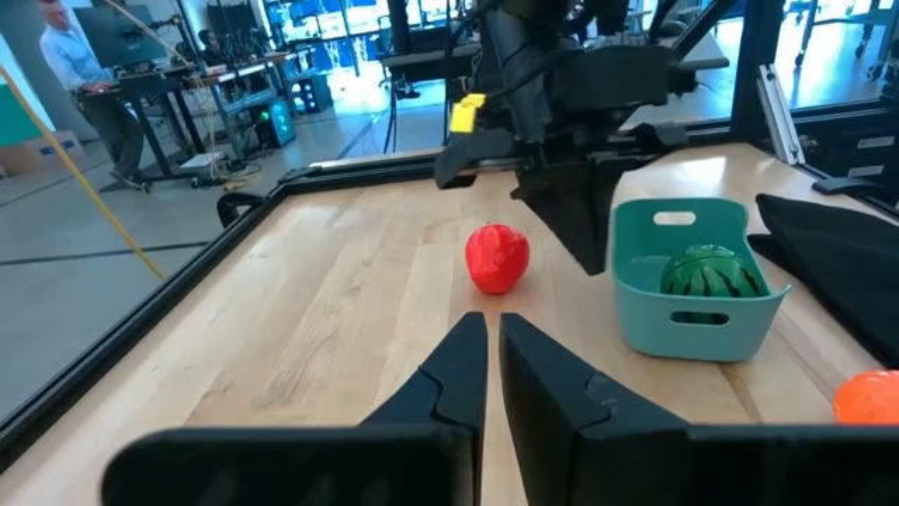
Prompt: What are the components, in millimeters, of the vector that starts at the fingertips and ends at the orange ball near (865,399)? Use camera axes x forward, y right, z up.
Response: 120, 201, -54

